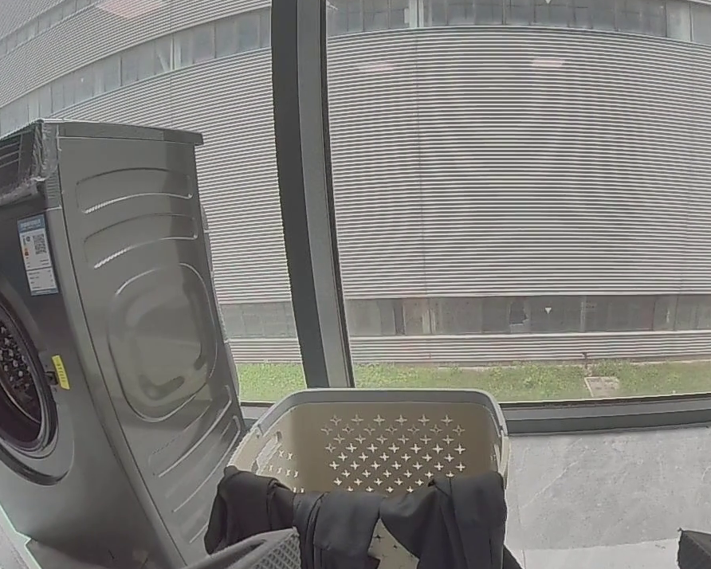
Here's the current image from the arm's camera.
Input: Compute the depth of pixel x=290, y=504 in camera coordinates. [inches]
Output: About 19.0 in.
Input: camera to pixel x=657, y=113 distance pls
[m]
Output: About 0.829 m.
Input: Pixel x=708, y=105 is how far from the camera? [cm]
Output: About 77.8 cm.
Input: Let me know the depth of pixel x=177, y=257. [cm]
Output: About 82.8 cm.
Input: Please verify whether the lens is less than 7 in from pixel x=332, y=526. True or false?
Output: False.
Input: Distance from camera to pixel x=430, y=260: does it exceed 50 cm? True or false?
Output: True.
